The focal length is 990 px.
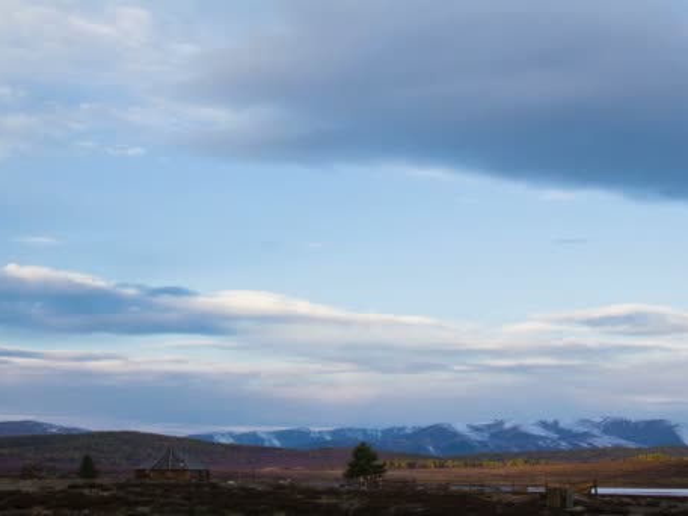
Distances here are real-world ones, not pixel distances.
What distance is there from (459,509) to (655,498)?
27.0 m

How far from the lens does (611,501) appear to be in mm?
66302

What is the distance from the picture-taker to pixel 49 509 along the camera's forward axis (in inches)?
2050

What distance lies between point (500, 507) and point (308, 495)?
15.9 meters

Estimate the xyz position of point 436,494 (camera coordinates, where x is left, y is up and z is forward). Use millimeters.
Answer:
(-7036, -17856, 74794)

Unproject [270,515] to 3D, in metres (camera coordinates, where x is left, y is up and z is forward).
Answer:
(3.61, -12.70, 49.12)

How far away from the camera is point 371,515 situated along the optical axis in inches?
1975

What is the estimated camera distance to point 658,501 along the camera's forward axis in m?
68.0

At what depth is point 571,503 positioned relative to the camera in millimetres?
58130

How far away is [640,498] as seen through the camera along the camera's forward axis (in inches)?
2924

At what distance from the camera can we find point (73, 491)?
68326mm

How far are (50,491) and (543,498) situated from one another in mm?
33356

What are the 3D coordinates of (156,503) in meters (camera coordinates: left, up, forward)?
(10.69, -13.94, 56.86)

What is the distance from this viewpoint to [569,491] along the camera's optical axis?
193ft

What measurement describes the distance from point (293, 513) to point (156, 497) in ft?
51.5

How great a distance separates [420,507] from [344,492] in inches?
801

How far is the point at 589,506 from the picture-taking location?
5840 cm
